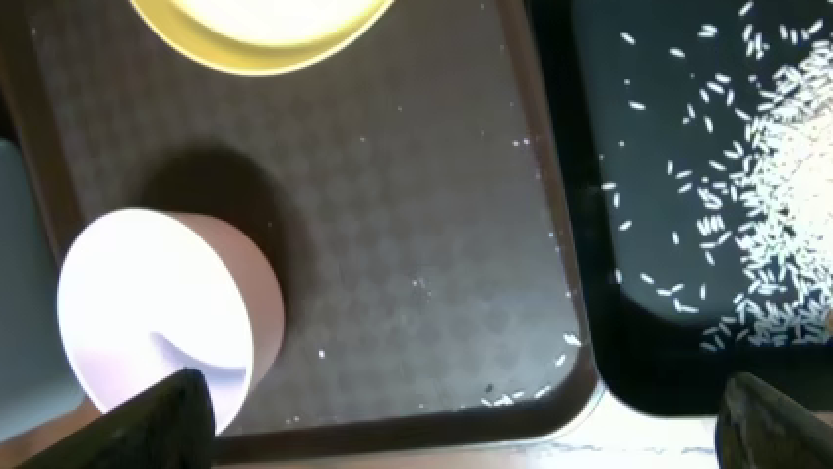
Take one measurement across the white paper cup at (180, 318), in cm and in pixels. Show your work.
Physical size: about 12.1 cm
Edges: (58, 295), (281, 337)
Size in the image = sqrt((281 - 58)^2 + (337 - 295)^2) = 227 px
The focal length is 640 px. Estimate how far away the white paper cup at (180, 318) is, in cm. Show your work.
Depth = focal length * physical size / size in the image = 640 * 12.1 / 227 = 34.1 cm
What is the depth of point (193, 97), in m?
0.338
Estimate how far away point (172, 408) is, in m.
0.090
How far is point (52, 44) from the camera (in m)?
0.365
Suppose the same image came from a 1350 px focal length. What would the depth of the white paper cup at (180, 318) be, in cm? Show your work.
Depth = focal length * physical size / size in the image = 1350 * 12.1 / 227 = 72.0 cm
